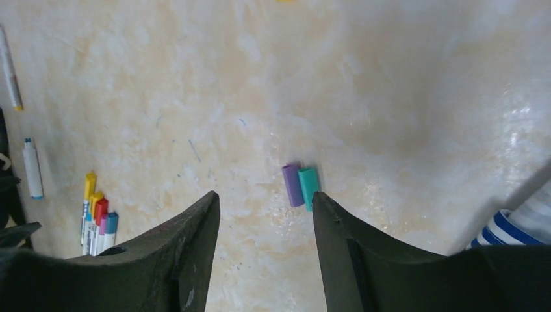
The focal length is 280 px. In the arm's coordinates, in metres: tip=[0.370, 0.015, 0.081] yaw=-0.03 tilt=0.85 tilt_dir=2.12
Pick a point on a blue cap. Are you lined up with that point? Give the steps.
Blue cap: at (112, 217)
Going straight down, the gripper lands at: (314, 173)
Gap right in the image ≈ -0.284 m
Gap up in the image ≈ -0.099 m
Image right, in the arm's axes = (cos(yaw), sin(yaw)) = (cos(-0.03), sin(-0.03)) = (1.000, -0.030)
Image up, in the arm's axes = (-sin(yaw), cos(yaw)) = (0.030, 1.000)
Move = gap right × image right + gap up × image up = -0.284 × (1.000, -0.030) + (-0.099) × (0.030, 1.000) = (-0.287, -0.090) m
Target = tip + move = (0.370, 0.015) + (-0.287, -0.090) = (0.083, -0.075) m
Length of the move = √((-0.287)² + (-0.090)²) = 0.301 m
Lined up (within 0.02 m)? 0.301 ≥ 0.02, so no
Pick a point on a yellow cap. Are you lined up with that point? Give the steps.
Yellow cap: at (90, 175)
Going straight down, the gripper lands at: (314, 173)
Gap right in the image ≈ -0.326 m
Gap up in the image ≈ -0.048 m
Image right, in the arm's axes = (cos(yaw), sin(yaw)) = (cos(-0.03), sin(-0.03)) = (1.000, -0.030)
Image up, in the arm's axes = (-sin(yaw), cos(yaw)) = (0.030, 1.000)
Move = gap right × image right + gap up × image up = -0.326 × (1.000, -0.030) + (-0.048) × (0.030, 1.000) = (-0.327, -0.038) m
Target = tip + move = (0.370, 0.015) + (-0.327, -0.038) = (0.043, -0.023) m
Length of the move = √((-0.327)² + (-0.038)²) = 0.329 m
Lined up (within 0.02 m)? 0.329 ≥ 0.02, so no
